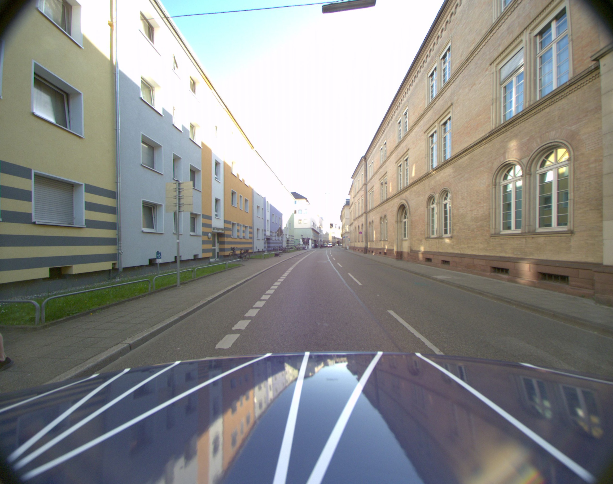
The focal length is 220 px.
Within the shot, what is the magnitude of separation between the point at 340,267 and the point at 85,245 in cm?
1197

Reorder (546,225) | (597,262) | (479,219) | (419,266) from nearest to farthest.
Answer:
(597,262)
(546,225)
(479,219)
(419,266)

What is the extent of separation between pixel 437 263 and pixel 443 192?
4092 mm

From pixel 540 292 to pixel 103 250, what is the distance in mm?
14279

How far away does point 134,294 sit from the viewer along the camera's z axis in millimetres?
5973

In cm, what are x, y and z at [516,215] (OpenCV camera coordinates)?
(767, -107, 792)

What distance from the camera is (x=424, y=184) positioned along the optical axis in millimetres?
14257

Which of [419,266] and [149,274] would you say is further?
[419,266]

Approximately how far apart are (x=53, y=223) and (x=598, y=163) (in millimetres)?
14630

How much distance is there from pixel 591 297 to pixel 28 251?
14.1m

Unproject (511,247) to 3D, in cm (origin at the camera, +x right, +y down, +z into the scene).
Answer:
(745, 11, 788)

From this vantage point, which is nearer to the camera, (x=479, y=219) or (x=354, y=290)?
(x=354, y=290)

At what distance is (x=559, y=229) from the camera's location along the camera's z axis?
668 cm

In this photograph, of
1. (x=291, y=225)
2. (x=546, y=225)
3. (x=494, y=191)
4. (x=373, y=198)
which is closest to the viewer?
(x=546, y=225)

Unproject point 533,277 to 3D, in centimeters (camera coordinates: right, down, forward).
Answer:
(730, 105, 694)

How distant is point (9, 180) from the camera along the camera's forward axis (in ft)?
16.4

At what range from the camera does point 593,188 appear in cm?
549

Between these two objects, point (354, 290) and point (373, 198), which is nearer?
point (354, 290)

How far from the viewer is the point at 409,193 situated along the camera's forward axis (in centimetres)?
1665

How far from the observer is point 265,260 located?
1926 cm

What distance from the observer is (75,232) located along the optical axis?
6437 millimetres

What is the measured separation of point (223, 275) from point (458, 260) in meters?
11.7

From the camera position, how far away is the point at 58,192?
6248 mm
